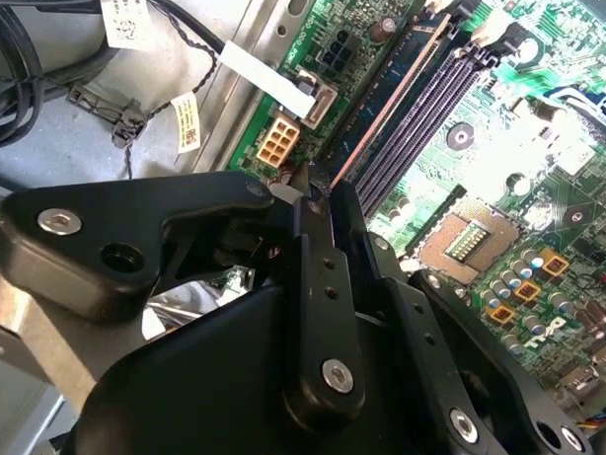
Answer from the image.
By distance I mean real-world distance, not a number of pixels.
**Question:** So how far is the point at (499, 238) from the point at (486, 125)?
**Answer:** 5.8 cm

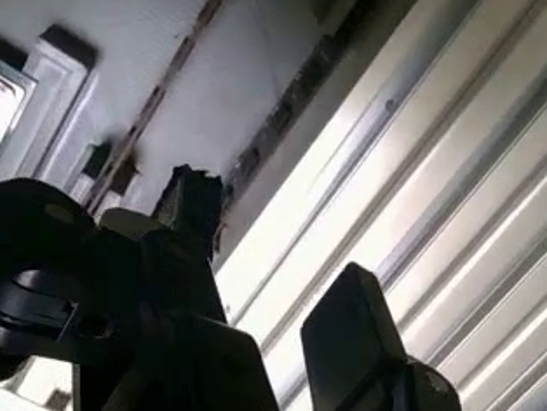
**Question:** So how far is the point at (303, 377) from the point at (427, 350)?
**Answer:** 5.1 cm

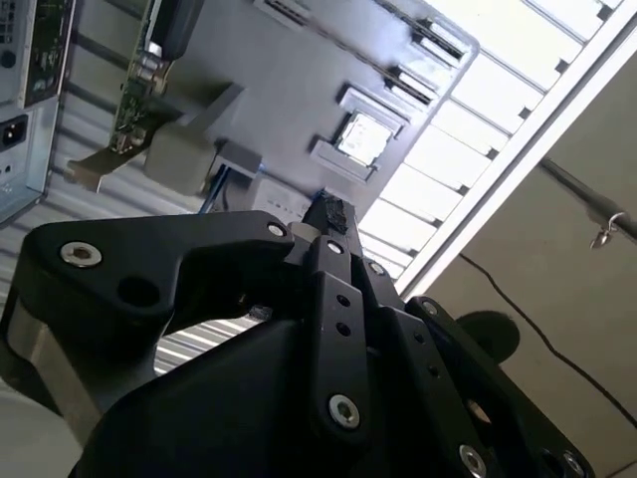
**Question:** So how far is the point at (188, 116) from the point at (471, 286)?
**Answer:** 133.5 cm

